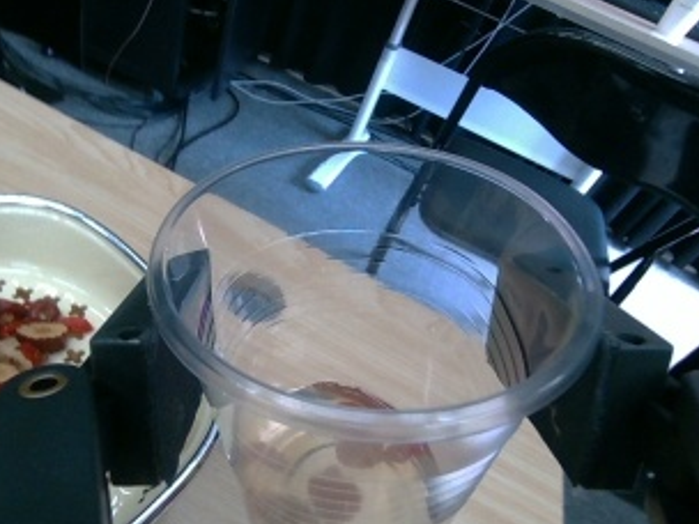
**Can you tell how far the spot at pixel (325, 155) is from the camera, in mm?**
around 120 mm

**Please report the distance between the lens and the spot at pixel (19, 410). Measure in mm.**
around 57 mm

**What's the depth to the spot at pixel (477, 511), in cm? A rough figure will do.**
around 31 cm

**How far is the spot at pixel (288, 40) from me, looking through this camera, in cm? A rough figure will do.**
around 201 cm

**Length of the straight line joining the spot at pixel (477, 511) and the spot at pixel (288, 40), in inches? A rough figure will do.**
around 80 in

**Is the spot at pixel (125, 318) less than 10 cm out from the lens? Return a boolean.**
true

